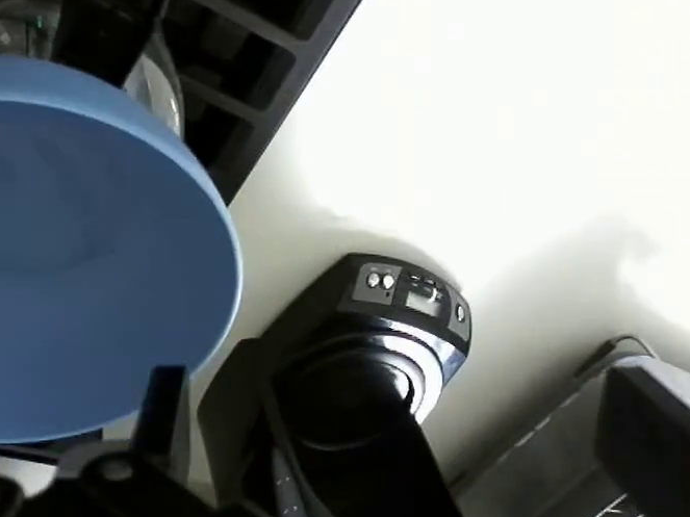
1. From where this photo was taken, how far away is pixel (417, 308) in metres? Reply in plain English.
The distance between the lens and pixel (417, 308) is 0.651 m.
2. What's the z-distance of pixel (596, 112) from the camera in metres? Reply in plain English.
As far as I can tell, pixel (596, 112) is 0.600 m from the camera.
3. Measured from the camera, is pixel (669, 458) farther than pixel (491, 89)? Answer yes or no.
no
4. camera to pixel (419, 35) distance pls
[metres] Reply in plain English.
The distance from the camera to pixel (419, 35) is 0.521 m.
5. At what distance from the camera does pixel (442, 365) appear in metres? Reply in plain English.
Seen from the camera, pixel (442, 365) lies at a depth of 0.681 m.
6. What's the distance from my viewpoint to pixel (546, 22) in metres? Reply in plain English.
Along the camera's viewing axis, pixel (546, 22) is 0.540 m out.
